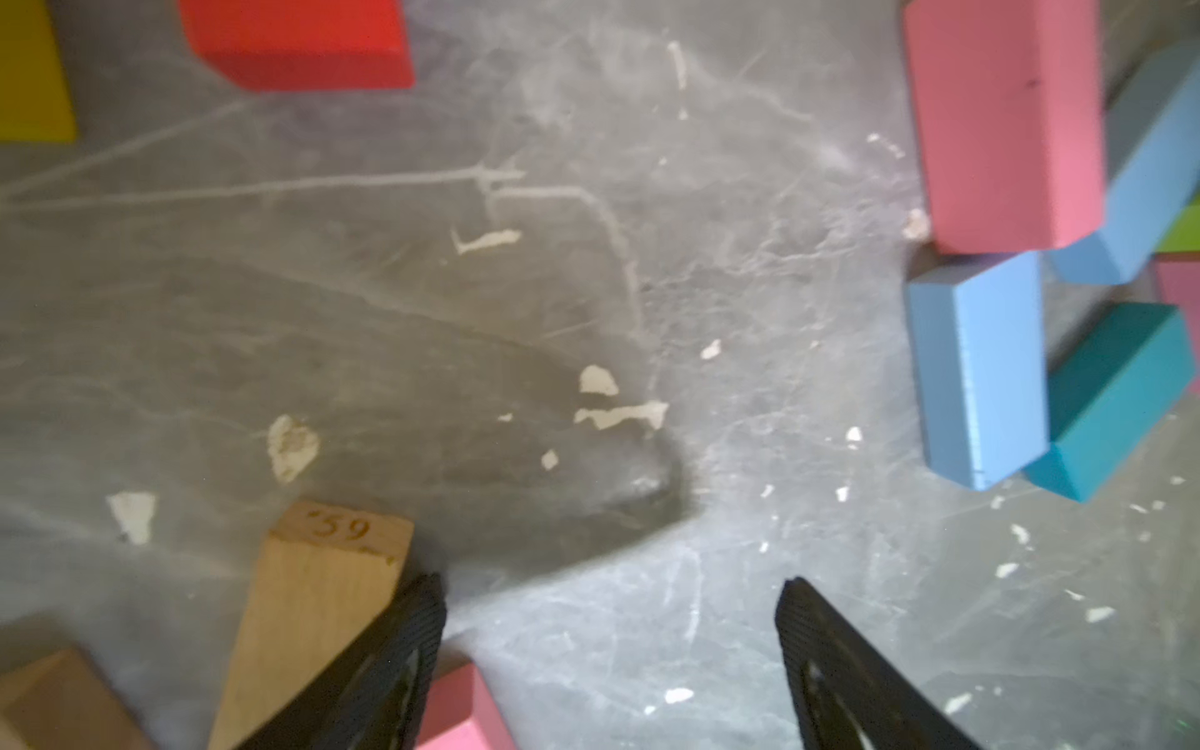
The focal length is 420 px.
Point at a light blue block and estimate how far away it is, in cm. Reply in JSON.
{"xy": [977, 300], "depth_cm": 10.9}
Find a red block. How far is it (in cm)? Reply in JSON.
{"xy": [281, 45], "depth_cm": 6.3}
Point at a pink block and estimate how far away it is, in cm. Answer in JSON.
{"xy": [1002, 60], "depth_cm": 9.0}
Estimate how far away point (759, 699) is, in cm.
13.4
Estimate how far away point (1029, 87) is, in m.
0.088
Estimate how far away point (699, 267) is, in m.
0.103
